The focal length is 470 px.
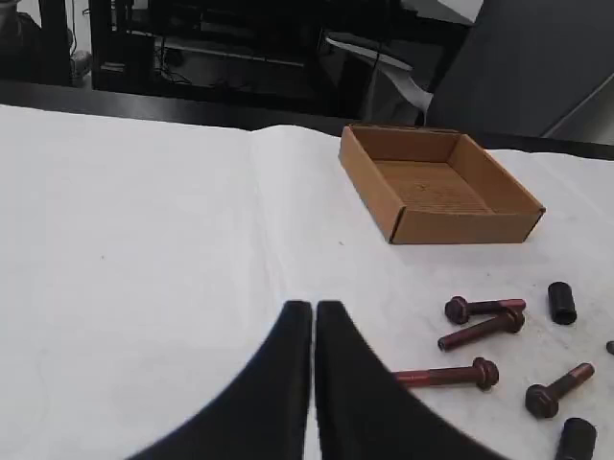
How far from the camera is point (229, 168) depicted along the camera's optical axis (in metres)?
0.461

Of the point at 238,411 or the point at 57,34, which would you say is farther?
the point at 57,34

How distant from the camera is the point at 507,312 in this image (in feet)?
1.148

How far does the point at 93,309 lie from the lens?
291 millimetres

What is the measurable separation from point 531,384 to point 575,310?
0.292 feet

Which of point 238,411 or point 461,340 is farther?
point 461,340

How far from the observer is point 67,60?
3.935ft

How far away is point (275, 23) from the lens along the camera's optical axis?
1.258 m

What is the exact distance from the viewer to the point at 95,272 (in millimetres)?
316

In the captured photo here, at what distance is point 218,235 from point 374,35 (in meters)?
1.096

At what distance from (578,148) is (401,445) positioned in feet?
2.545

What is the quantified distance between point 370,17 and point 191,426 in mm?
1353

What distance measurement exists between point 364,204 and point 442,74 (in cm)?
112.2

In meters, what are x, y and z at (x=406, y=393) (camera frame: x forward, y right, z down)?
(0.077, 0.016, 0.030)

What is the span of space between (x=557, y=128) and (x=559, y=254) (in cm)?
57.3

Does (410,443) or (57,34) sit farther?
(57,34)

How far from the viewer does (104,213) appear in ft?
1.204

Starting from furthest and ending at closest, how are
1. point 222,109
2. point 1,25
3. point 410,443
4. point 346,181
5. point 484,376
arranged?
point 1,25 → point 222,109 → point 346,181 → point 484,376 → point 410,443

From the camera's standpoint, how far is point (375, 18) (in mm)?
1291

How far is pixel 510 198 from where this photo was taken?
0.472 meters

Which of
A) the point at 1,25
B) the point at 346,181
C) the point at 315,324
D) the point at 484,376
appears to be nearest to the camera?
the point at 315,324

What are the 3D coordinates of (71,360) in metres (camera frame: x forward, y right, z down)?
(0.260, -0.128, 0.082)

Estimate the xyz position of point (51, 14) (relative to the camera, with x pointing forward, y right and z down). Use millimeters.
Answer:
(1127, -604, -459)
